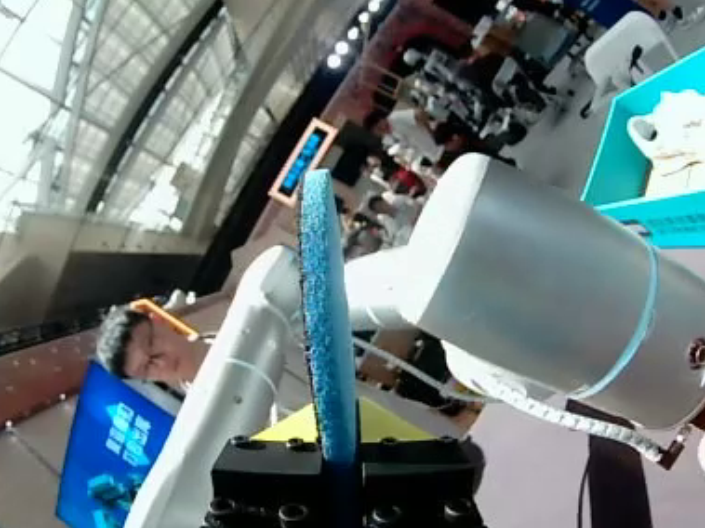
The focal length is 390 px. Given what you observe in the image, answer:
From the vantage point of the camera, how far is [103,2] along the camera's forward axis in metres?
3.175

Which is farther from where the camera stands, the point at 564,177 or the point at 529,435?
the point at 564,177

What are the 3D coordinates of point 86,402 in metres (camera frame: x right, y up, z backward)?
(-0.954, -0.506, -1.112)

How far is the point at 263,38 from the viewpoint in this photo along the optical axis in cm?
555.8

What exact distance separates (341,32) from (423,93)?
7.667ft

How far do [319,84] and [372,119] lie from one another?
47.17 inches

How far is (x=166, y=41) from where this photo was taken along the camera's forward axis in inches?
178.12

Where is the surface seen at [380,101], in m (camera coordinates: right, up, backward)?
(0.480, 2.744, -6.214)

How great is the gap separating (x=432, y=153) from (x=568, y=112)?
1415 millimetres

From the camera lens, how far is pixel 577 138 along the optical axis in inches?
107.32

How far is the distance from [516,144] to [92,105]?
17.339 ft

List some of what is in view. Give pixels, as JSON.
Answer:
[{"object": "insole", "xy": [322, 303]}]

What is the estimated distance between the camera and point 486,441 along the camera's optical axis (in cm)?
79.5

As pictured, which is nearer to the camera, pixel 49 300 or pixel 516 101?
pixel 516 101

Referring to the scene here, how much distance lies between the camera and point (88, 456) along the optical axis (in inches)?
44.49

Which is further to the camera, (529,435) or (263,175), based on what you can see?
(263,175)

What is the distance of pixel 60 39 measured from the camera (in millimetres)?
2936

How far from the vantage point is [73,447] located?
1.127 meters
